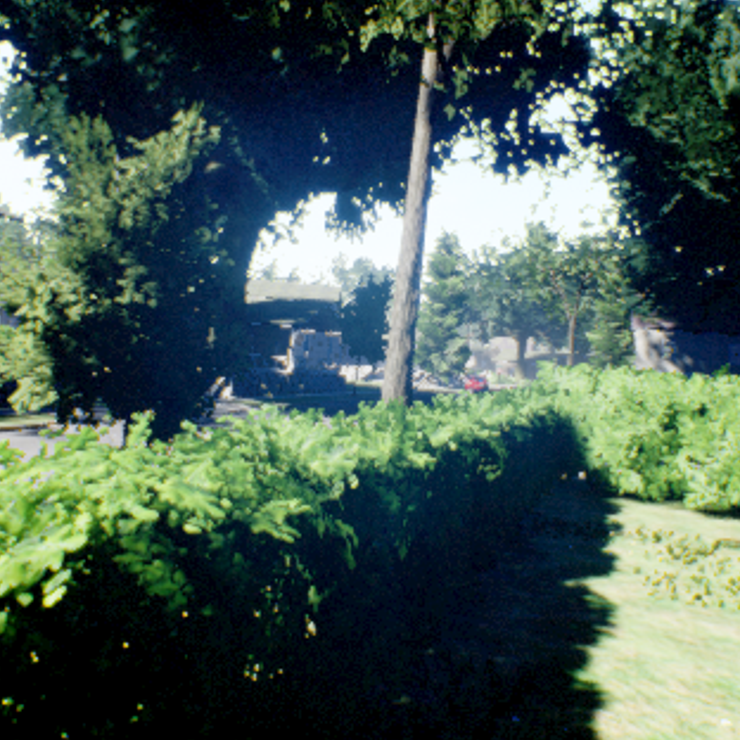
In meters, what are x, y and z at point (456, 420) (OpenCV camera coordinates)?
(0.87, 0.49, 7.64)

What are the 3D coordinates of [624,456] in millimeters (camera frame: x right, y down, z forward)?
(5709, 1879, 17063)

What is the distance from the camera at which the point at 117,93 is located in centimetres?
2827

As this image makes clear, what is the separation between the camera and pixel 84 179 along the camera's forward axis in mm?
7561

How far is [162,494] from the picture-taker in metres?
2.78

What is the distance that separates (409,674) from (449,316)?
2776 inches

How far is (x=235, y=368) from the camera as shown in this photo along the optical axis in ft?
28.6

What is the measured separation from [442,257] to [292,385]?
3483 cm

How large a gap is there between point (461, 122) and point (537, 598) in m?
37.6

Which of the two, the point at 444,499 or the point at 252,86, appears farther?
the point at 252,86

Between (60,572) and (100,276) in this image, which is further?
(100,276)

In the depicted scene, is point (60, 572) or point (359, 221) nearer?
point (60, 572)

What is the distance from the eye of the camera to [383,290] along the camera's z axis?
4683 cm

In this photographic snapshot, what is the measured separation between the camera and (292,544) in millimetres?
4178

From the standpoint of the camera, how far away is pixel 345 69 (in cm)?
3449

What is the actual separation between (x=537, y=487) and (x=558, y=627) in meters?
5.58

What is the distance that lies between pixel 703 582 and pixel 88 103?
26696mm

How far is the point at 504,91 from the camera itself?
130 feet

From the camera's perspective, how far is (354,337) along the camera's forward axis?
4604 cm

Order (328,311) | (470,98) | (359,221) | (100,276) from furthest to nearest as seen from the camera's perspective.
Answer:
(328,311) > (359,221) > (470,98) > (100,276)

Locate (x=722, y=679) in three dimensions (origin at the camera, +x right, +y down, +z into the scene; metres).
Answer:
(3.39, 2.94, 7.51)

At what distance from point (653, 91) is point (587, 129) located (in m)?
4.21

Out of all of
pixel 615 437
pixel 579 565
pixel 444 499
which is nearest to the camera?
pixel 444 499
